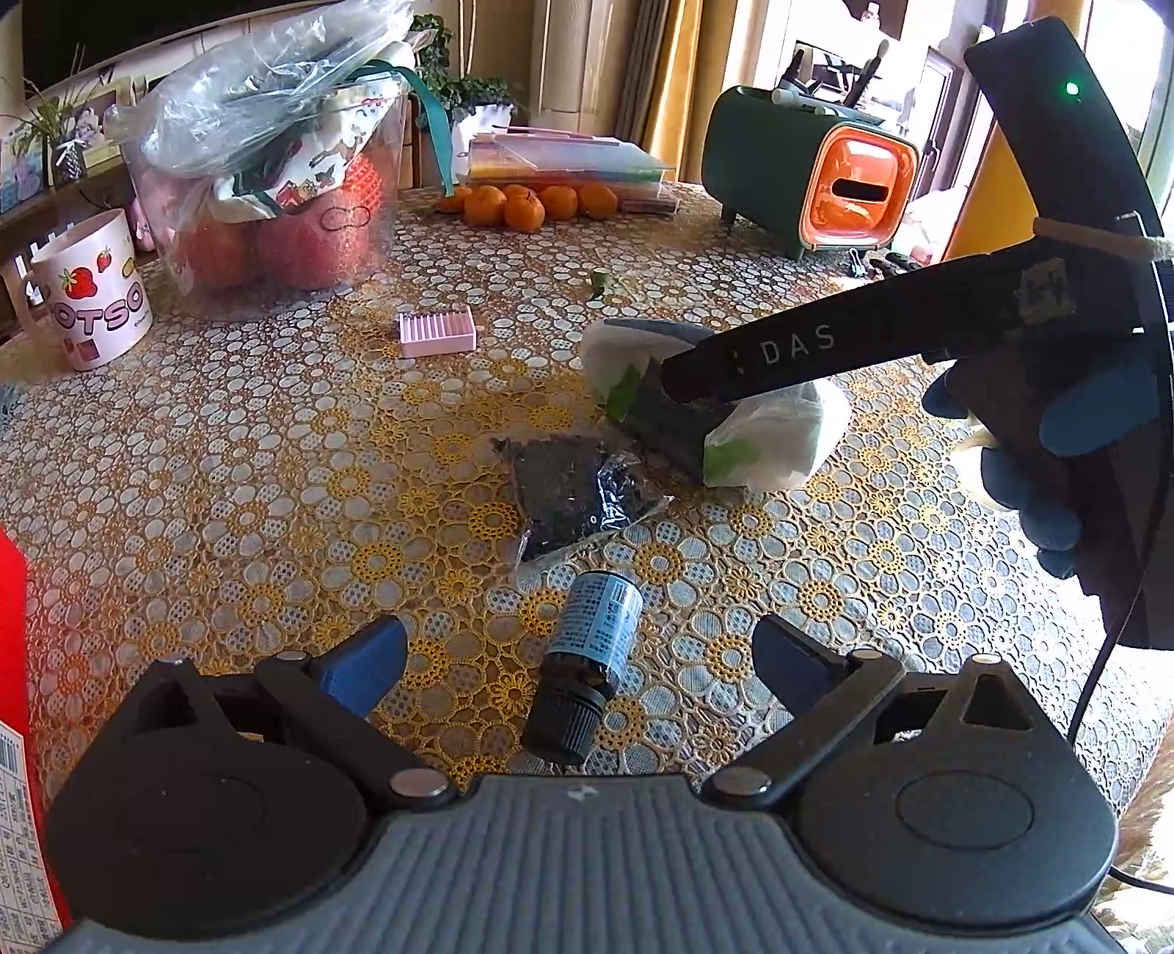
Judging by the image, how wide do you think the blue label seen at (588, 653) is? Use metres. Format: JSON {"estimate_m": 0.024}
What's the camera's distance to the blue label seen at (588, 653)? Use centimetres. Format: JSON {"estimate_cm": 15.5}
